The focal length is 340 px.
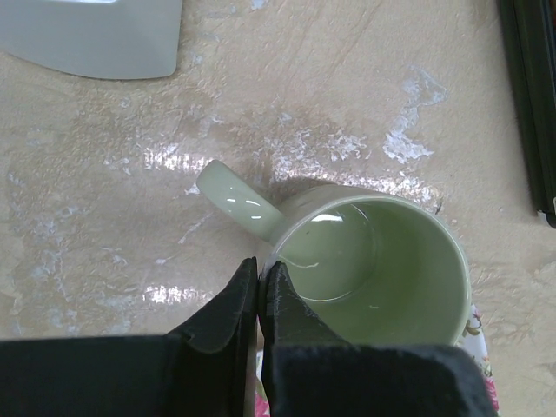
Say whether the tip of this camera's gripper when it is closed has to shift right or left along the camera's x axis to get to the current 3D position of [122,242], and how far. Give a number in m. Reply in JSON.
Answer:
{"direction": "left", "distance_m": 0.092}

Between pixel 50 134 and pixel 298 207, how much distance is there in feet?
0.52

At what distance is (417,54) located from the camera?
0.687 feet

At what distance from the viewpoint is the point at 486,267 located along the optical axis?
23.3 centimetres

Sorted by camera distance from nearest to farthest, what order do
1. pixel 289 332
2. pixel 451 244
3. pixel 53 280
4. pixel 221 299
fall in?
pixel 289 332 → pixel 221 299 → pixel 451 244 → pixel 53 280

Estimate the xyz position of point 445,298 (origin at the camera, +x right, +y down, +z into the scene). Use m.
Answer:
(0.072, 0.039, 0.149)

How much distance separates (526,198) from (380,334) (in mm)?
149

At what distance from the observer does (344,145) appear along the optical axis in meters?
0.21

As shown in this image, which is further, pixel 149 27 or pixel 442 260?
pixel 149 27

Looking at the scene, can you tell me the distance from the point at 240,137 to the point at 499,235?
0.616ft

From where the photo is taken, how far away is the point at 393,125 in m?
0.21

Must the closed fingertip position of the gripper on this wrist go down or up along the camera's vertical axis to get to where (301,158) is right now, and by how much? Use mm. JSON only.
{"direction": "up", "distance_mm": 57}

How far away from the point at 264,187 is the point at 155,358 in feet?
0.60

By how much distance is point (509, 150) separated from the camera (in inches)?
8.79

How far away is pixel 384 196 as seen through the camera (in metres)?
0.14

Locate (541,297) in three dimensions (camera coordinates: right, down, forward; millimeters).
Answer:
(186, 62, 241)

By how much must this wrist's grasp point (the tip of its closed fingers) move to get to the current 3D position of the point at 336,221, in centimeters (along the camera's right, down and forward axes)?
(4.0, -1.8, 5.8)

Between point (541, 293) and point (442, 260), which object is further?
point (541, 293)

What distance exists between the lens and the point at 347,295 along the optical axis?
0.21 metres

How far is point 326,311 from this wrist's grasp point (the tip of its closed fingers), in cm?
7.7

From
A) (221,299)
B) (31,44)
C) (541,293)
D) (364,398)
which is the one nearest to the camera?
(364,398)

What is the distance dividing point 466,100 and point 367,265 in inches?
4.88

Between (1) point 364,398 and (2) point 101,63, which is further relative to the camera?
(2) point 101,63

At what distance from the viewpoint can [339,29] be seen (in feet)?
0.67

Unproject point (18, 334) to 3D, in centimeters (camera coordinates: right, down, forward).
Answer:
(-16.6, 7.8, 21.0)

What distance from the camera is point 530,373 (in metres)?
0.25

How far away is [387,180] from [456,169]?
1.86 inches
